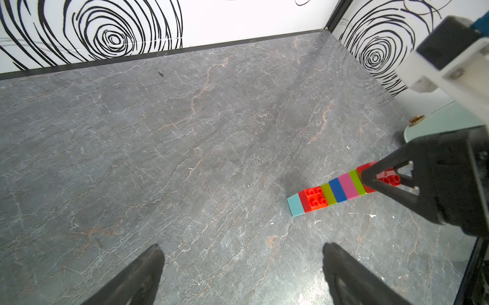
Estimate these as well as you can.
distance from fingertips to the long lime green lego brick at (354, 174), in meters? approximately 0.196 meters
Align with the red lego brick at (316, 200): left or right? right
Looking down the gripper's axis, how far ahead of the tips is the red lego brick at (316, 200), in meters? approximately 0.145 meters
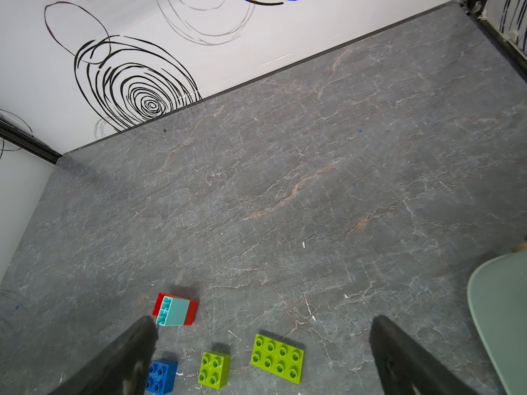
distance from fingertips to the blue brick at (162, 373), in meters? approximately 0.301 meters
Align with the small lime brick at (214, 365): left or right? left
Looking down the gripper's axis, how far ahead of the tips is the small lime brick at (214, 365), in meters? approximately 0.103 meters
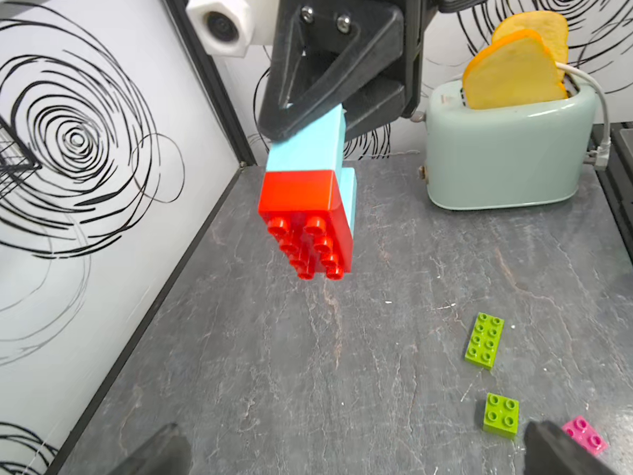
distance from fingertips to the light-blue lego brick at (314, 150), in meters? approximately 0.109 meters
